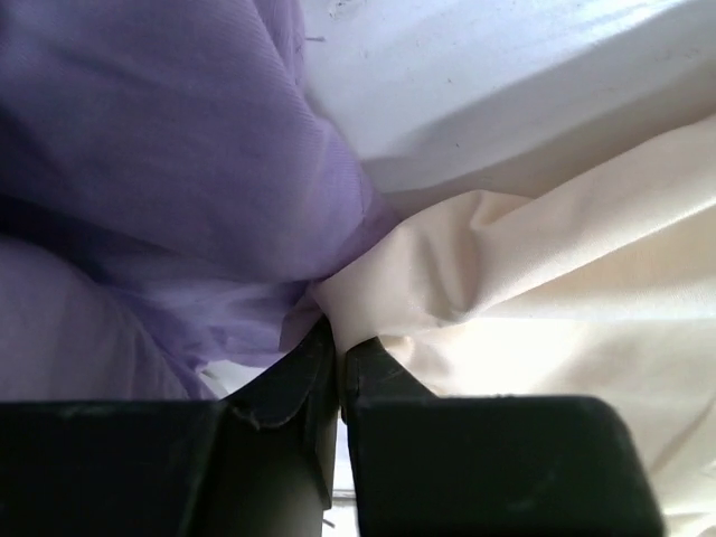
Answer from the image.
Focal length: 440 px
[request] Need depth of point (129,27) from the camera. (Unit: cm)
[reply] Point (129,27) sits about 7.0 centimetres away.
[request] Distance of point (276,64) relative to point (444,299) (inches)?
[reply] Somewhere around 3.3 inches.
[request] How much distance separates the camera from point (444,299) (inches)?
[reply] 5.4 inches.
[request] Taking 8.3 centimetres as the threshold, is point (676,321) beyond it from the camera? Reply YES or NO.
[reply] YES
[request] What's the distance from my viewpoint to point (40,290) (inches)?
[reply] Point (40,290) sits about 3.2 inches away.
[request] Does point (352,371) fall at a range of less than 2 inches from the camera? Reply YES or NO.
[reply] NO
